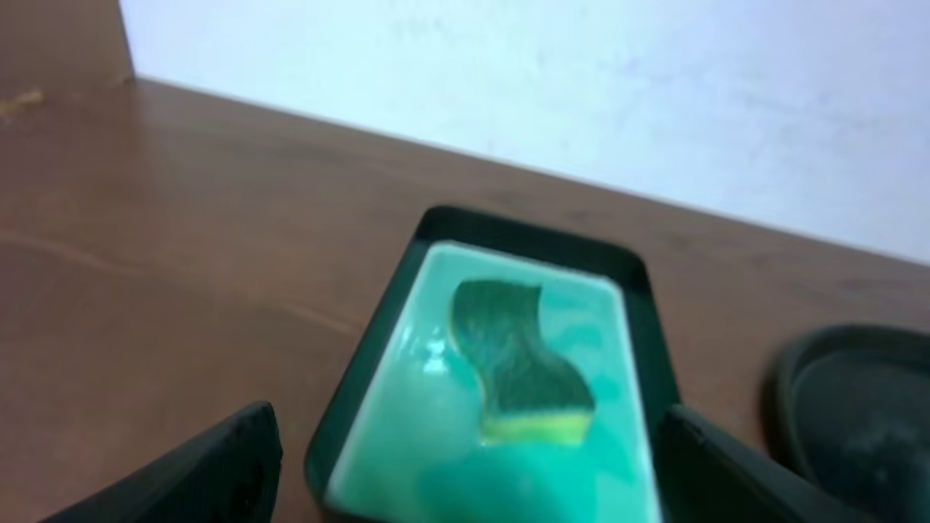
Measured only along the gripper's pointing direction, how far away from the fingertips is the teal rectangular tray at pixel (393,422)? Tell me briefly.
5.1 in or so.
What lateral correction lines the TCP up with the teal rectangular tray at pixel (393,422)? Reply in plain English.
Roughly 1.7 in left for the teal rectangular tray at pixel (393,422).
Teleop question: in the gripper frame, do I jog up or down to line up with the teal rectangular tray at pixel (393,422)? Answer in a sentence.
For pointing at the teal rectangular tray at pixel (393,422), the required vertical shift in the gripper frame is down.
